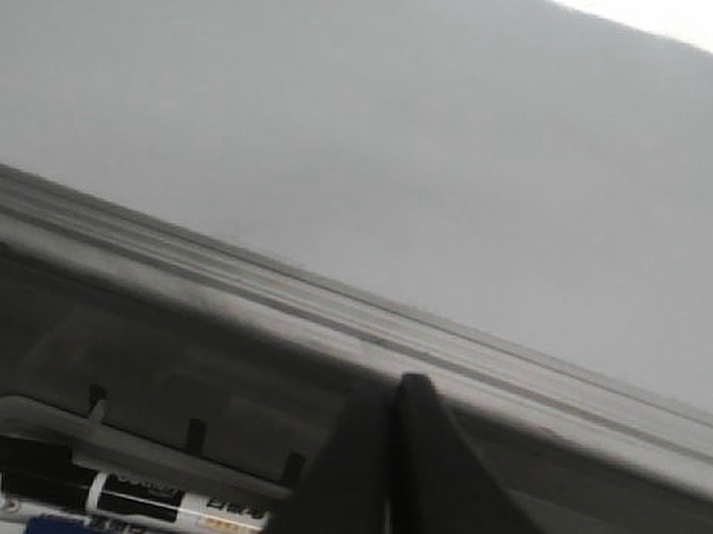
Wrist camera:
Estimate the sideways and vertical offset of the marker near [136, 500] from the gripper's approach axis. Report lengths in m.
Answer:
0.096 m left and 0.121 m down
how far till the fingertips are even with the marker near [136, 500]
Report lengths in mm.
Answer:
about 130 mm
